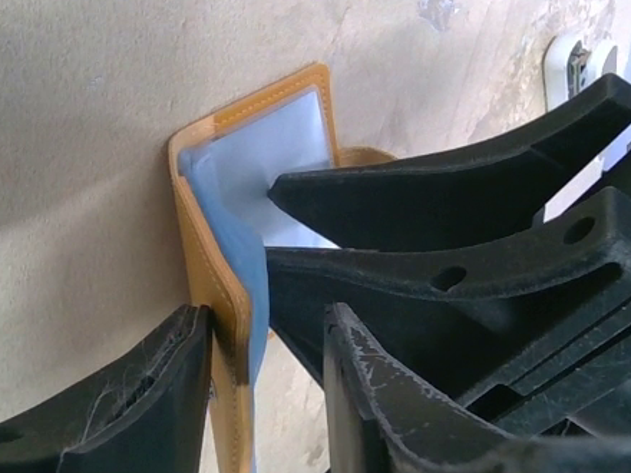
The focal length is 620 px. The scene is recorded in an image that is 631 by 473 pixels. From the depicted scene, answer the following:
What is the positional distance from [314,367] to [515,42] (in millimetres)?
262

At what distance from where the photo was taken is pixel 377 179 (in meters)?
0.21

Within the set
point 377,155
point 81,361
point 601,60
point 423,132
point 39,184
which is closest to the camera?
point 39,184

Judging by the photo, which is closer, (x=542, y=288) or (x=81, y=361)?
(x=542, y=288)

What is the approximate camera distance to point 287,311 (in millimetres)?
188

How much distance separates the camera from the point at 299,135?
23.5 cm

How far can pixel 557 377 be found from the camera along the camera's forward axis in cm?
15.1

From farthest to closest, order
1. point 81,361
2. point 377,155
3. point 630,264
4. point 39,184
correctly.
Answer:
1. point 377,155
2. point 81,361
3. point 39,184
4. point 630,264

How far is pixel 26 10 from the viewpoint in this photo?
0.471ft

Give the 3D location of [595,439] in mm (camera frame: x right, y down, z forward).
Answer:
(15, 11, 34)

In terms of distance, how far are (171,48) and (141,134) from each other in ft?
0.09

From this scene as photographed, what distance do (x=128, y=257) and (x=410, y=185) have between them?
95 mm

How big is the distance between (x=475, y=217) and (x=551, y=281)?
76mm

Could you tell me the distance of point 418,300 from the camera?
0.16m

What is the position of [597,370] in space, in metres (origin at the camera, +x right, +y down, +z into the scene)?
(0.066, 0.031, 0.146)

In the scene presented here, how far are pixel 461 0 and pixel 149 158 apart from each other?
0.19 m

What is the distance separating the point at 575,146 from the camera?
0.598 ft

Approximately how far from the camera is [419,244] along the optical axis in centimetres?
21.9

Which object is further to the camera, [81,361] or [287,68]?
[287,68]

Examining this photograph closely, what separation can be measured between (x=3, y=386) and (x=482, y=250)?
0.14 meters

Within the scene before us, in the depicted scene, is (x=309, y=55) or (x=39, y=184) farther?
(x=309, y=55)

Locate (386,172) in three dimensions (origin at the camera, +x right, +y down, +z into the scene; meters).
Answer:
(0.024, -0.022, 0.208)

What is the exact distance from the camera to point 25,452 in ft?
0.20
